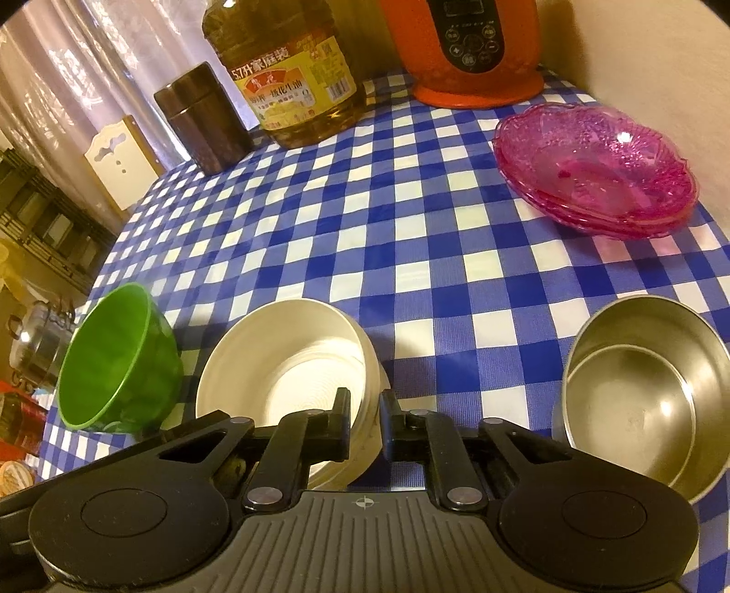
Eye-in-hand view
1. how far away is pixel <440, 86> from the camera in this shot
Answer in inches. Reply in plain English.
Relative to the camera, pixel <440, 86> sits at a depth of 14.8 in.
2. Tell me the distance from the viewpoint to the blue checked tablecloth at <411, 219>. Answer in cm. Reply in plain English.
The distance from the camera to the blue checked tablecloth at <411, 219> is 29.8 cm.
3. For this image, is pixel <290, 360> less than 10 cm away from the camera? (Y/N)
N
